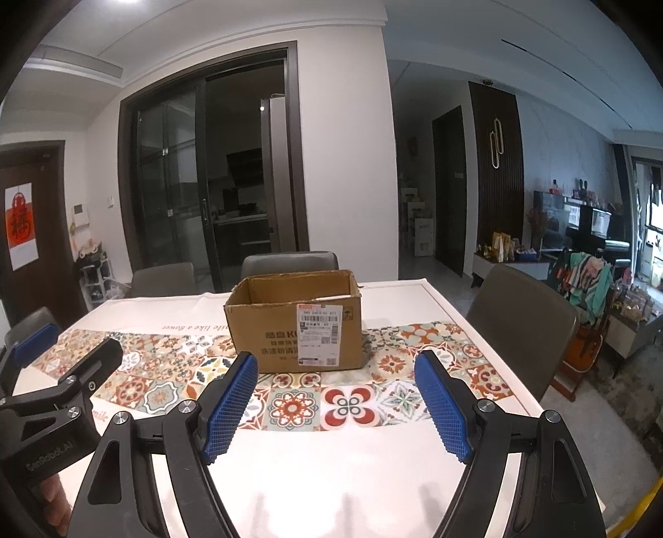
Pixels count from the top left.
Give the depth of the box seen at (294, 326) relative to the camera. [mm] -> 413 mm
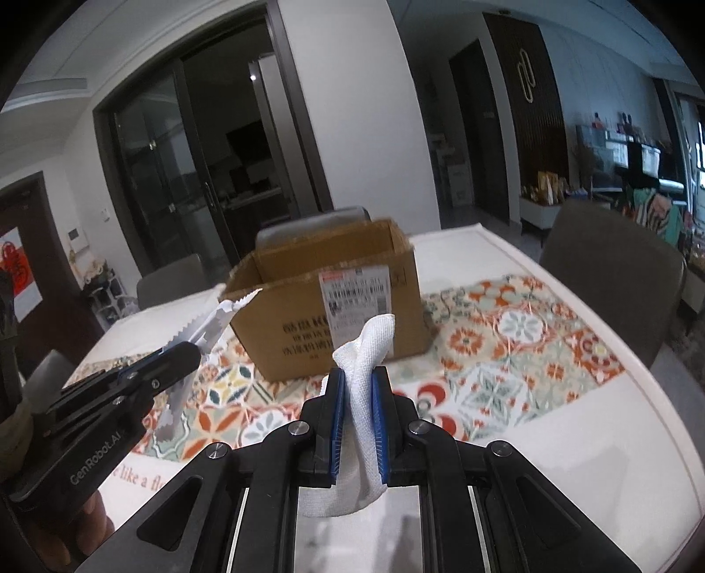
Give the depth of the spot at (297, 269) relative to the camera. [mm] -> 423 mm
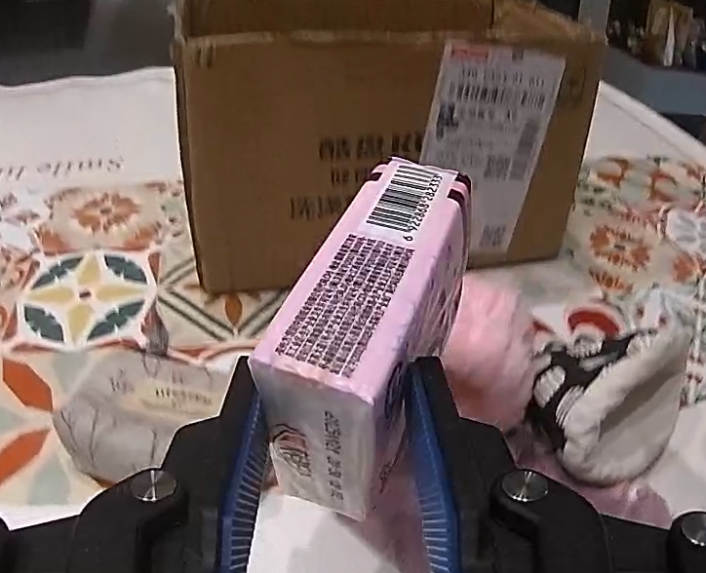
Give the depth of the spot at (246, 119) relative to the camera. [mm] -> 274 mm
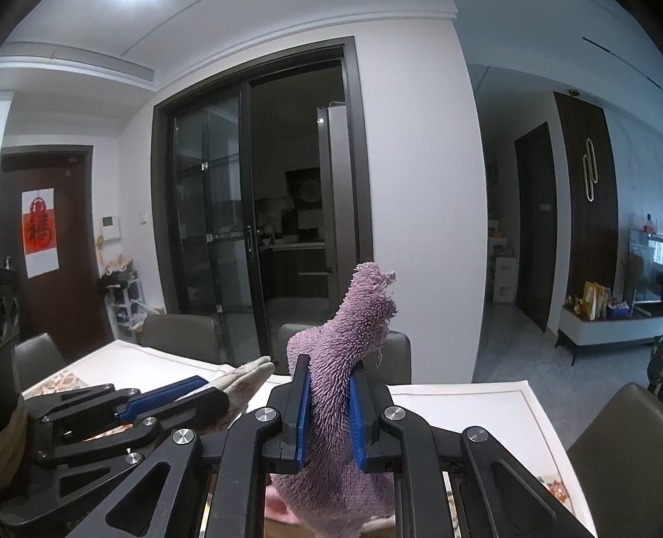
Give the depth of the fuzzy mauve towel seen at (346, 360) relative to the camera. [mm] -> 104 mm
